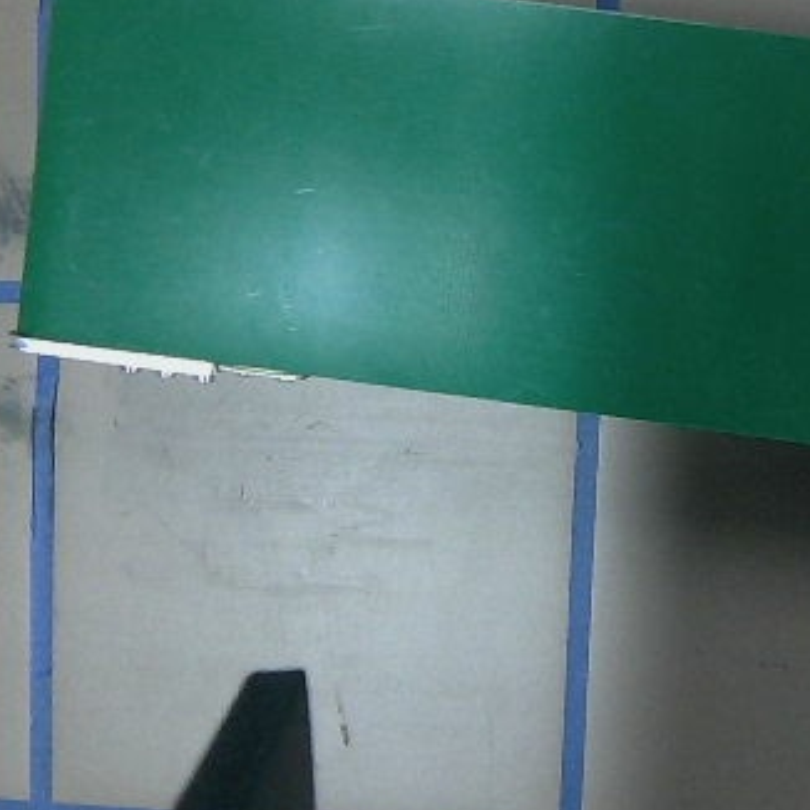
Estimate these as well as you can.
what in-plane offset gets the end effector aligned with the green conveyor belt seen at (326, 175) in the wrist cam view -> I'd say 0.101 m left and 0.067 m up.
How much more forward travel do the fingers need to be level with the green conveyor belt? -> 0.276 m.
